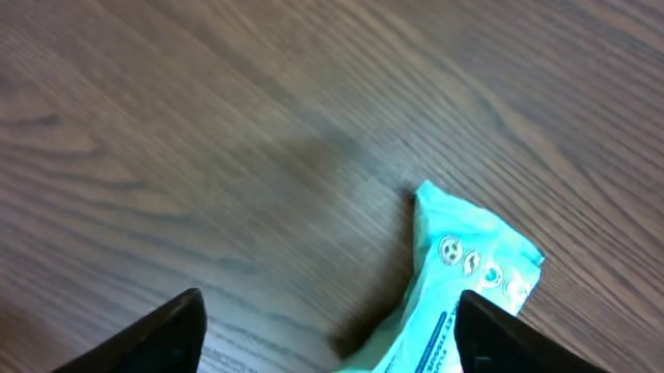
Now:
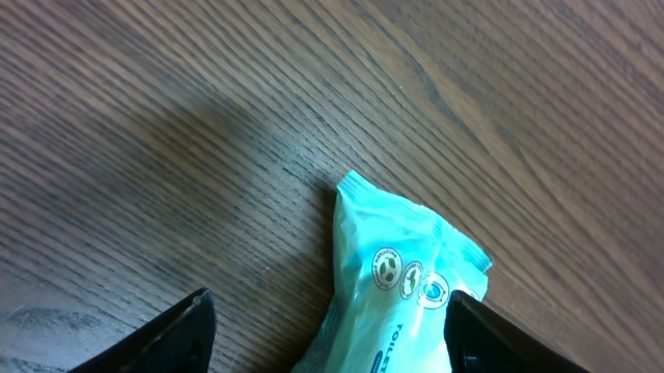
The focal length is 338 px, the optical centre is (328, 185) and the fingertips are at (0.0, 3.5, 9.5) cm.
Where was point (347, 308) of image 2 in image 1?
[420, 277]
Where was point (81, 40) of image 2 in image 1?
[260, 99]
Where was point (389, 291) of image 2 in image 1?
[452, 267]
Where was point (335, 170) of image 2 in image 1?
[416, 180]
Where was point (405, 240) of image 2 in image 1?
[467, 233]
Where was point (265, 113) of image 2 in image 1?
[367, 141]
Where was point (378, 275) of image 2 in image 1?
[443, 254]
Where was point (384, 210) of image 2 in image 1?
[452, 211]
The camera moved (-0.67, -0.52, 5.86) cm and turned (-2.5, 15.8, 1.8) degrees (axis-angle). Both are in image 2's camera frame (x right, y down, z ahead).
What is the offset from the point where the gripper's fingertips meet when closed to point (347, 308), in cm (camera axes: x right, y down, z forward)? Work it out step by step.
Same point in image 1: (420, 277)
Lens distortion: small
With the camera's turn undone = (420, 277) rotated by (2.5, -15.8, -1.8) degrees = (327, 257)
Disparity in y = 257 - 308 = -51 px
Pixels from centre = 257 - 185 = 72 px
Depth = (focal length × move down - pixels from centre × move ahead) / disparity = (338 × (-0.52) - 72 × 5.86) / (-51) = (-175.76 - 421.92) / (-51) = -597.68 / (-51) = 11.7 cm
Right of the camera = (x - centre x) × depth / focal length = (347 - 328) × 11.7 / 338 = 0.7 cm
Down from the camera = (y - centre y) × depth / focal length = (308 - 185) × 11.7 / 338 = 4.3 cm
Offset = (right, down, depth) - fingertips = (0.7, 4.3, 11.7) - (0.0, 3.5, 9.5) = (0.7, 0.8, 2.2) cm
Between the fingers? no
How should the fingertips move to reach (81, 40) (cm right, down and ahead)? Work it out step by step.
Same point in image 1: (260, 99)
Lens distortion: small
With the camera's turn undone = (260, 99) rotated by (2.5, -15.8, -1.8) degrees = (149, 77)
Disparity in x = 149 - 81 = 68 px
Pixels from centre = 149 - 328 = -179 px
Depth = (focal length × move right - pixels from centre × move ahead) / disparity = (338 × (-0.67) - (-179) × 5.86) / 68 = (-226.46 - (-1048.94)) / 68 = 822.48 / 68 = 12.1 cm
Right of the camera ≈ -9.0 cm
Down from the camera ≈ -5.2 cm
Offset = (right, down, depth) - fingertips = (-9.0, -5.2, 12.1) - (0.0, 3.5, 9.5) = (-9.0, -8.7, 2.6) cm
Between the fingers? no
